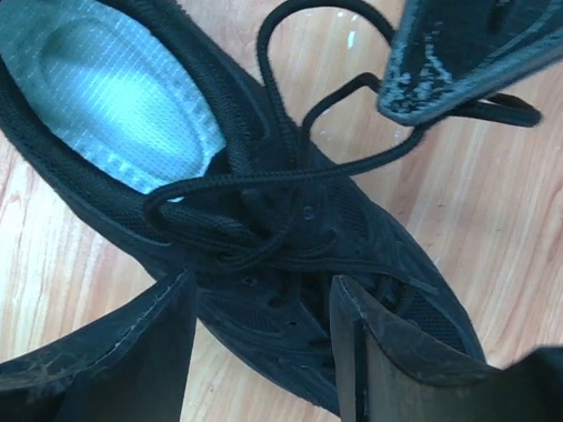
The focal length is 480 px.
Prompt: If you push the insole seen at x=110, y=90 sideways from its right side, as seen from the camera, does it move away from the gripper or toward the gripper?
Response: away from the gripper

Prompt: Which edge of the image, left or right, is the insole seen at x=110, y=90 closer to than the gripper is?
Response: left

